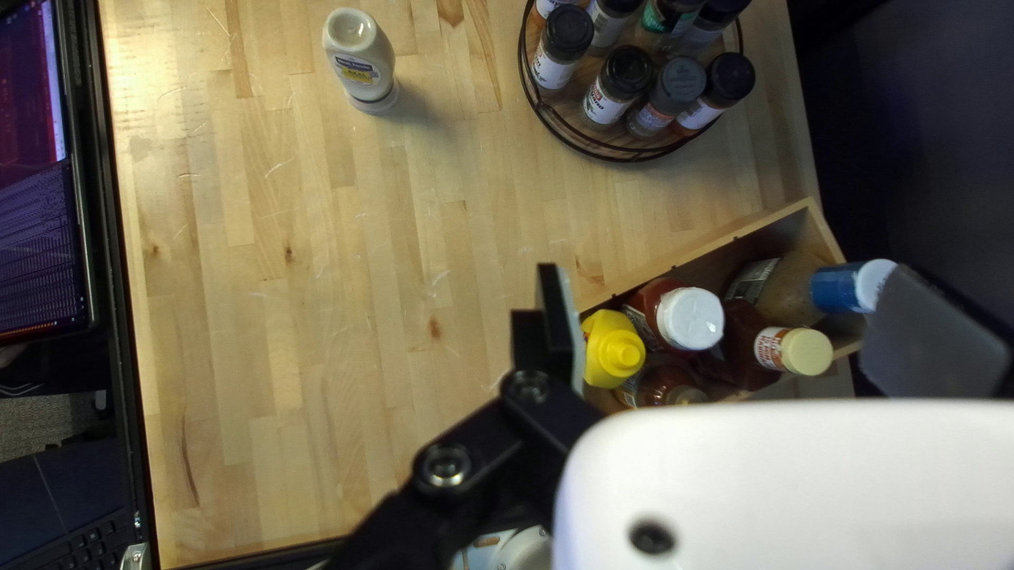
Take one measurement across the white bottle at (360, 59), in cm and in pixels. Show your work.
Actual size ~ 5.9 cm
Edges: (335, 72), (390, 45)
Apparent size = sqrt((390 - 335)**2 + (72 - 45)**2) = 61 px
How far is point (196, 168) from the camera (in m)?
0.584
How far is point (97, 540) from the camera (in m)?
0.727
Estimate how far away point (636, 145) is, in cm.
60.4
